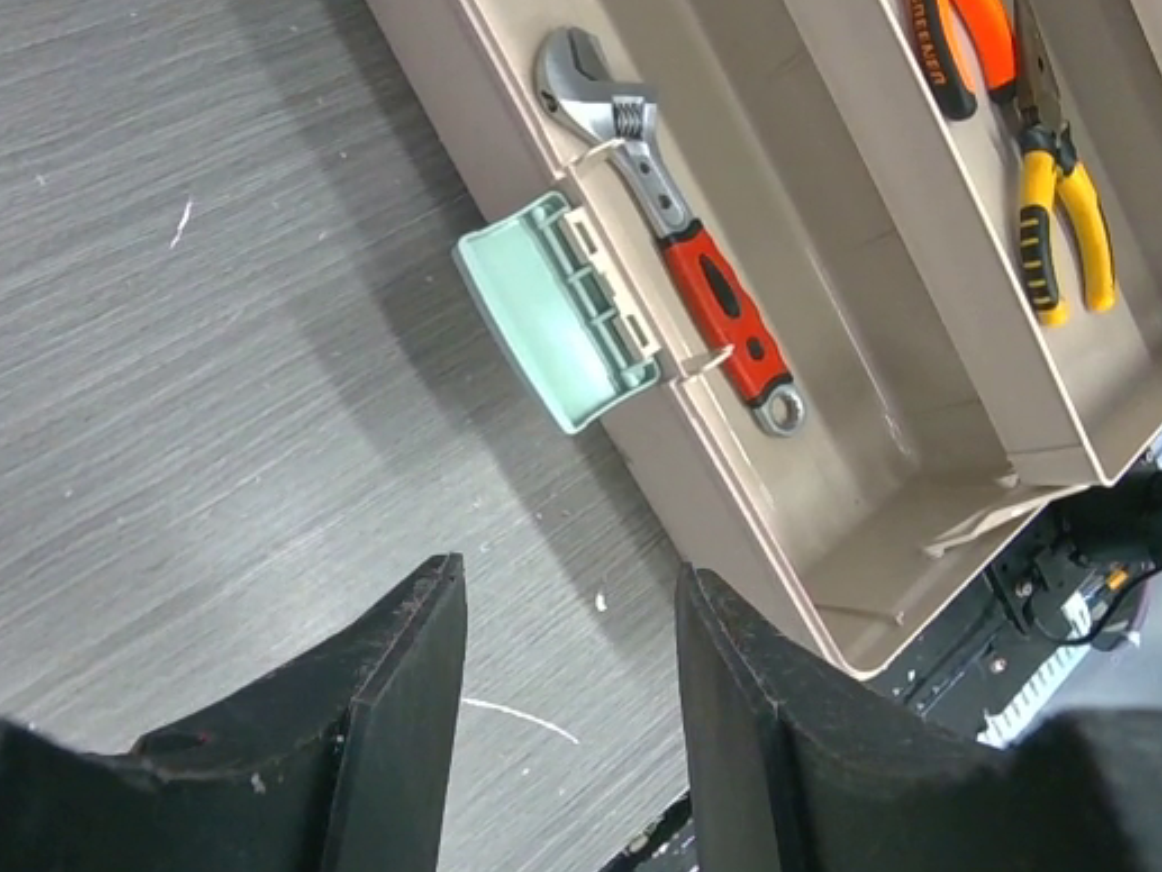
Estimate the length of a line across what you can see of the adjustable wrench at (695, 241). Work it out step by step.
Real span ≈ 24.4 cm
Edge pixels: (554, 32), (803, 401)
Apparent span = sqrt((803 - 554)^2 + (401 - 32)^2) = 445 px
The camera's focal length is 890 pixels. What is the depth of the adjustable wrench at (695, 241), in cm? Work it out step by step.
Distance from the camera = focal length * real span / apparent span = 890 * 24.4 / 445 = 48.8 cm
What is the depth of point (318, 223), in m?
0.42
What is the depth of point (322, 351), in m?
0.41
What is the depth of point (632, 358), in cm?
36.9
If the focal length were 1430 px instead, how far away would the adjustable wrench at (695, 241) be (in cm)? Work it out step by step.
Distance from the camera = focal length * real span / apparent span = 1430 * 24.4 / 445 = 78.4 cm
